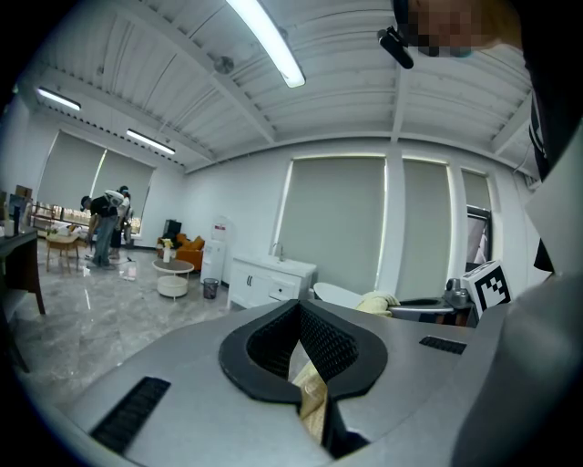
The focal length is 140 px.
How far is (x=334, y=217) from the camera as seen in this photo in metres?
1.920

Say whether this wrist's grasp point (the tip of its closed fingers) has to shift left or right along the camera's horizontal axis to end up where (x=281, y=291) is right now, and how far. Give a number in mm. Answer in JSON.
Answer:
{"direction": "left", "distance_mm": 163}

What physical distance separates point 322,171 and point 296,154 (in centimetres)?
58.0

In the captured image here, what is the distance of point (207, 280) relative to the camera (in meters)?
1.833

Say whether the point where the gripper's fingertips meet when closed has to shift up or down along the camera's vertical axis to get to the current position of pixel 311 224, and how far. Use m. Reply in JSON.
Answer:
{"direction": "up", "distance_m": 0.176}

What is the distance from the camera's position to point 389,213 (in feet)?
5.200

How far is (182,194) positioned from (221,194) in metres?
2.310

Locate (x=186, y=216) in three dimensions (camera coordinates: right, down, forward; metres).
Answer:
(-3.186, -0.482, 3.403)

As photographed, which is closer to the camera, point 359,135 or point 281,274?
point 281,274

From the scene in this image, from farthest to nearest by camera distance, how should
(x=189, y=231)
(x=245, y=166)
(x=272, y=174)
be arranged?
(x=189, y=231), (x=245, y=166), (x=272, y=174)

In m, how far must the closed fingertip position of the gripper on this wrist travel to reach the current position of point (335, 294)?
1.557

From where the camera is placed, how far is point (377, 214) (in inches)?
67.05

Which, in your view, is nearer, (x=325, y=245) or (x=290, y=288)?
(x=290, y=288)

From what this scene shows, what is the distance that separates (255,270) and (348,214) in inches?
56.15

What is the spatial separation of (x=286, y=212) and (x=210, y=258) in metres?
1.550

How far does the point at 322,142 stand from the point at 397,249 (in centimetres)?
200.1

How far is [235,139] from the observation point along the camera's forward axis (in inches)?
93.07

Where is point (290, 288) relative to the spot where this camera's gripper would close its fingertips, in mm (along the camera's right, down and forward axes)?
(-64, 524, 1262)

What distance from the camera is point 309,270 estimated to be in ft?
5.001

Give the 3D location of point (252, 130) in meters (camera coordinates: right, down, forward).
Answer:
(-0.779, -1.866, 2.122)

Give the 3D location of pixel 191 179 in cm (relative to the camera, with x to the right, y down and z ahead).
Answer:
(-328.3, -170.8, 360.6)

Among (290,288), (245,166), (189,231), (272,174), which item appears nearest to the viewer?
(290,288)

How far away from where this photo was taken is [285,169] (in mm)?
2248

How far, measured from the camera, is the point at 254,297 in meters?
1.517

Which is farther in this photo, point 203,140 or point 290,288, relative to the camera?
point 203,140

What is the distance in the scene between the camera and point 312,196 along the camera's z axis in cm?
208.4

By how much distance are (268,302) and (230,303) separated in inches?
25.68
